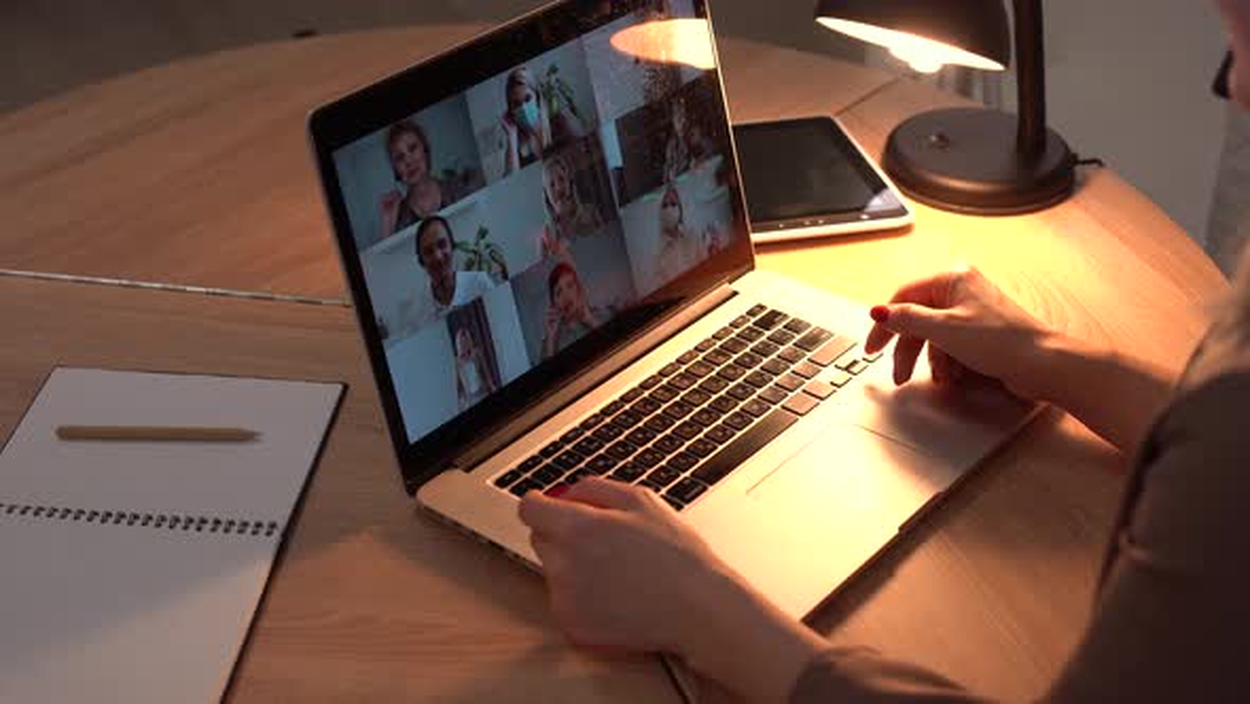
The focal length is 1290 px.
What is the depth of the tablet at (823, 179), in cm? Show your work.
Opposite edges: (748, 215), (904, 196)
Physical span across the view ≈ 15.2 cm
Span in the image = √((904 − 748)² + (215 − 196)²) = 157 px
Distance from the camera = focal length × physical span ÷ span in the image = 1290 × 15.2 ÷ 157 = 124.9 cm
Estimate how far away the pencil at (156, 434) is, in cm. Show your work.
Opposite edges: (55, 433), (259, 435)
Physical span across the view ≈ 15.4 cm
Span in the image = √((259 − 55)² + (435 − 433)²) = 204 px
Distance from the camera = focal length × physical span ÷ span in the image = 1290 × 15.4 ÷ 204 = 97.4 cm
